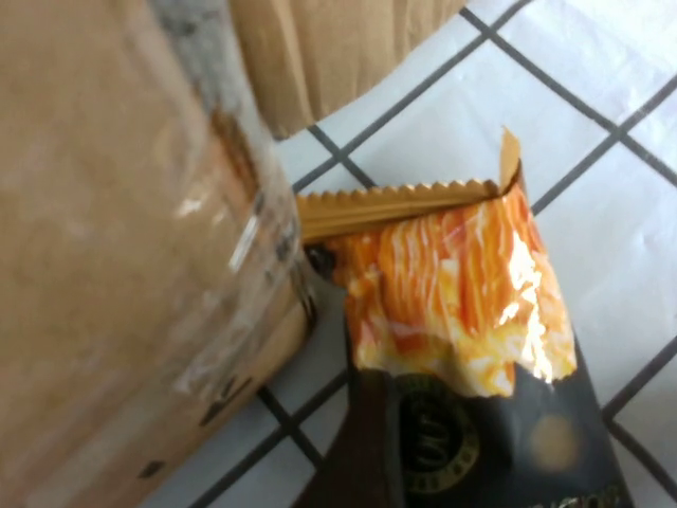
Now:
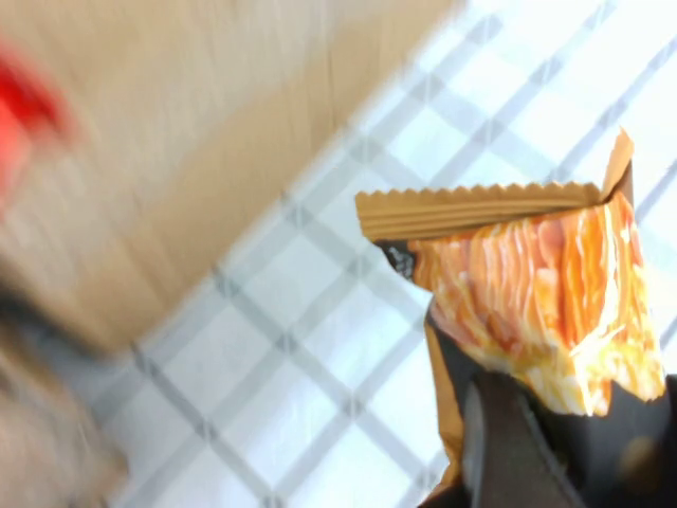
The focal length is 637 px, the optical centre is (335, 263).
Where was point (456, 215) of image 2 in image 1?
moved
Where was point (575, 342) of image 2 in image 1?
moved
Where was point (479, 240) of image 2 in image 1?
moved
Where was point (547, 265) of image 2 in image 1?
moved
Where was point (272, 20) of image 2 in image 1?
out of view
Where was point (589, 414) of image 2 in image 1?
moved
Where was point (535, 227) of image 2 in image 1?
moved
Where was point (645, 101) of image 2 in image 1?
out of view
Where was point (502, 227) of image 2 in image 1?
moved
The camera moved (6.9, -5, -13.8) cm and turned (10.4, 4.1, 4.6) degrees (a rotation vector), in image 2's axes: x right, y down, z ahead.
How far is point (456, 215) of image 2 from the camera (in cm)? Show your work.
Same point in image 1: it moved, so can't triangulate
Estimated depth: about 10.9 cm
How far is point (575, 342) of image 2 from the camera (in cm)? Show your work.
Same point in image 1: it moved, so can't triangulate
Estimated depth: about 9.6 cm
